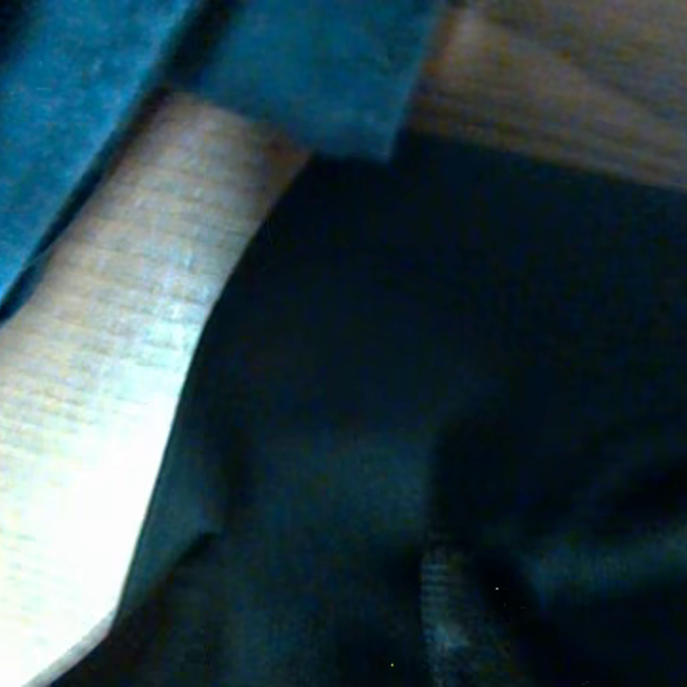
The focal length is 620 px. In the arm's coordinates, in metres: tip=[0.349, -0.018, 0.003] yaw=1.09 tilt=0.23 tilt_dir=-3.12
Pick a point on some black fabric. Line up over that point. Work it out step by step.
Black fabric: at (548, 466)
Where the gripper would land: (333, 519)
Offset right in the picture ≈ 0.035 m
Offset up in the picture ≈ 0.013 m
Picture right, in the arm's axes = (cos(yaw), sin(yaw)) = (cos(1.09), sin(1.09)) = (0.462, 0.887)
Picture up, in the arm's axes = (-sin(yaw), cos(yaw)) = (-0.887, 0.462)
Move = offset right · picture right + offset up · picture up = 0.035 · (0.462, 0.887) + 0.013 · (-0.887, 0.462) = (0.005, 0.037) m
New position = tip + move = (0.349, -0.018) + (0.005, 0.037) = (0.354, 0.019) m
Distance to move = √(0.005² + 0.037²) = 0.037 m
Lined up already (within 0.02 m)? 0.037 ≥ 0.02, so no
